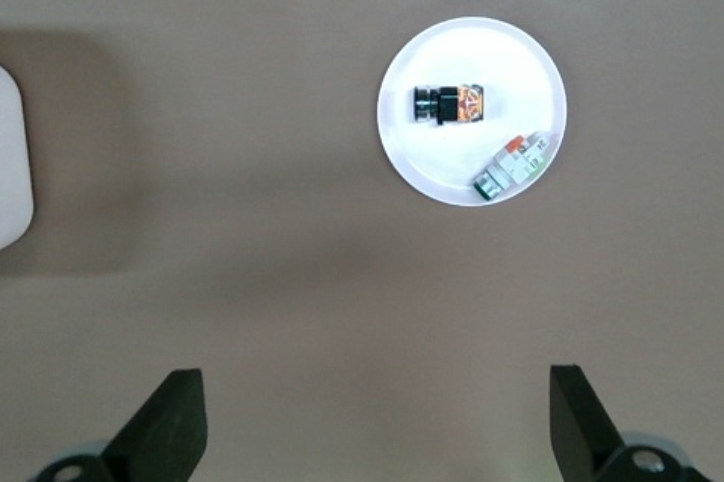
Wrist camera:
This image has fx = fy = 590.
[INFO] the switch seen at (452, 103) offset left or right: right: 5.0 cm
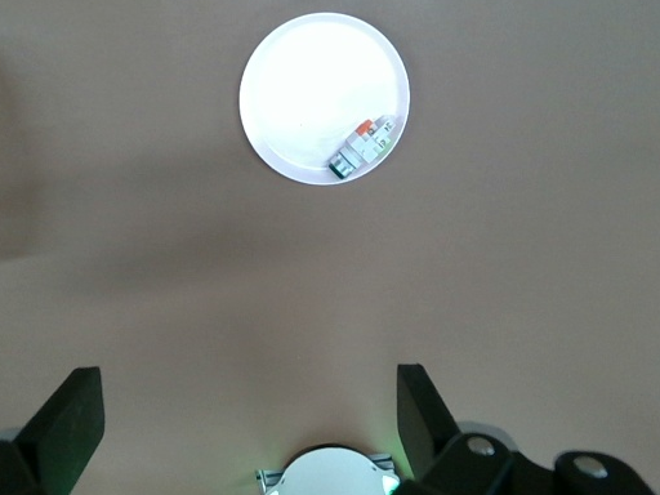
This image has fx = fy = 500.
[INFO] the pink plate seen at (306, 87) offset left or right: right: 4.1 cm
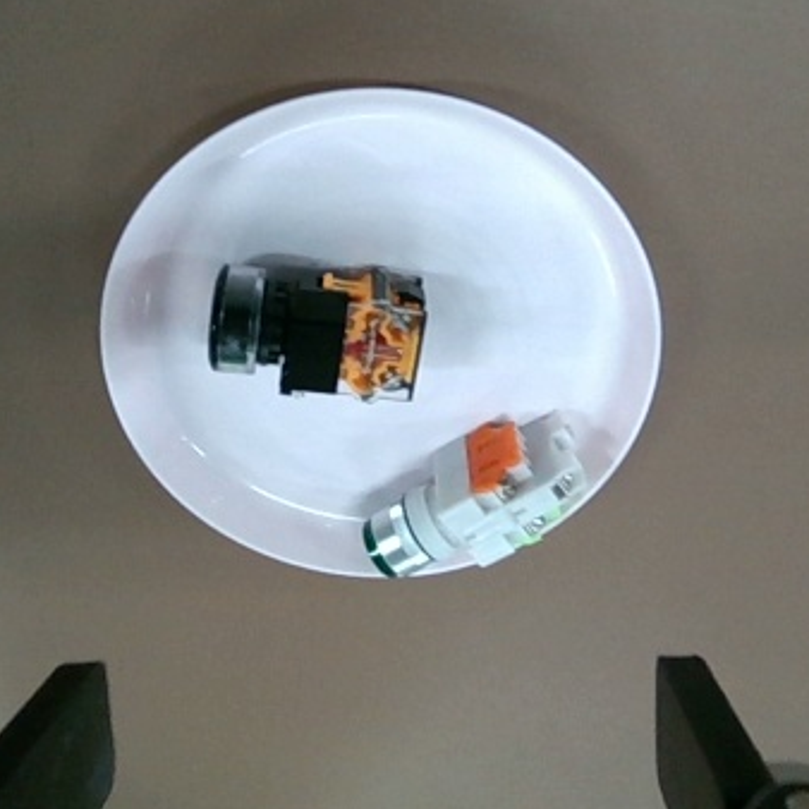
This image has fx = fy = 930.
[INFO] the white plate seen at (568, 264) offset left or right: right: 5.4 cm
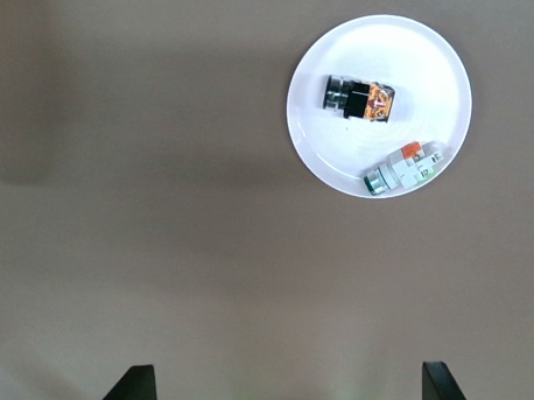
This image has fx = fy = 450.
[INFO] the white plate seen at (431, 89) offset left or right: right: 12.9 cm
